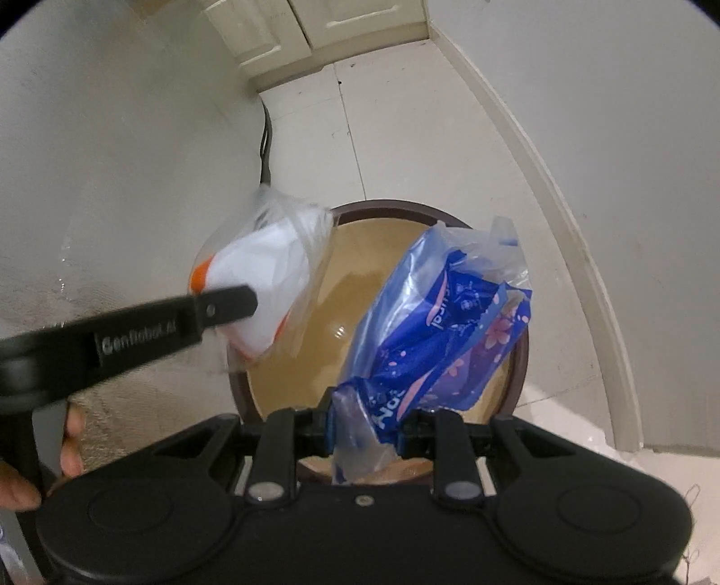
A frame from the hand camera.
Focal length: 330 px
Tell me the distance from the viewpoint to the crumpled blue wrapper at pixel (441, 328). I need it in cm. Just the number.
13

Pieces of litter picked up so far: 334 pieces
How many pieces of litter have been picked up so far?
So far, 334 pieces of litter have been picked up.

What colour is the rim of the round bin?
The rim of the bin is dark brown.

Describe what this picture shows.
A gripper holds a crumpled plastic wrapper over a round bin on a tiled floor, while another gripper at the left is near a clear bag with something white and orange in it.

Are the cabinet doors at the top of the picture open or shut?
The cabinet doors are shut.

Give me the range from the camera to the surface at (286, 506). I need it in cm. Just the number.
5

